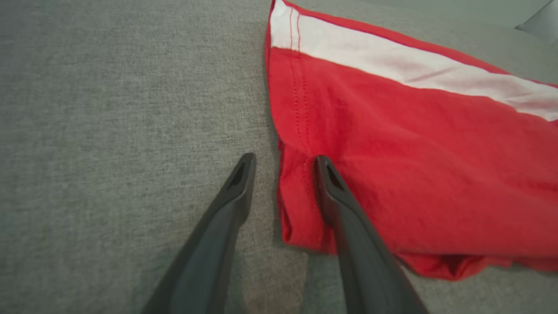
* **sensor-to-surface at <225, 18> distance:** 0.159 meters
